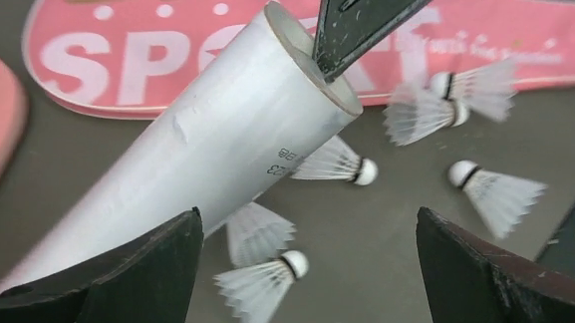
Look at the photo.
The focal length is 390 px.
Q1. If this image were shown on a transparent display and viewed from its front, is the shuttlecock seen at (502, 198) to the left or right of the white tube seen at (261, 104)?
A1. right

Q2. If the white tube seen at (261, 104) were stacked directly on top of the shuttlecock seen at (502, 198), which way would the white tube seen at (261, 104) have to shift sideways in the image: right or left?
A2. right

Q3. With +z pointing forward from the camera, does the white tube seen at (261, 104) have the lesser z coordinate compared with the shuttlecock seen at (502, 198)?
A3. yes

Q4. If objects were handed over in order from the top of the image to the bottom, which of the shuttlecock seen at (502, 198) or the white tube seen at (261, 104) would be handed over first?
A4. the white tube

